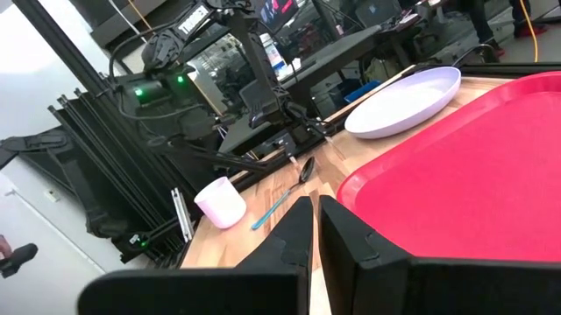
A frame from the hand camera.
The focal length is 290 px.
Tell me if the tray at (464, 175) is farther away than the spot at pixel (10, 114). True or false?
false
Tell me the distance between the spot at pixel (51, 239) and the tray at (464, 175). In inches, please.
about 150.7 in
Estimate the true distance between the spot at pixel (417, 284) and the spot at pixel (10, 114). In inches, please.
about 156.0 in
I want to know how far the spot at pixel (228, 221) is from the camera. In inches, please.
about 24.7 in
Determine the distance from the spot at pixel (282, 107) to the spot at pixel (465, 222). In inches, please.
about 20.0 in
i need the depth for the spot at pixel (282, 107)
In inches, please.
about 28.5 in
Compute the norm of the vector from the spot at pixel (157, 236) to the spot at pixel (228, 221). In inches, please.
about 14.8 in
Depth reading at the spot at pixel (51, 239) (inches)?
about 116.4 in
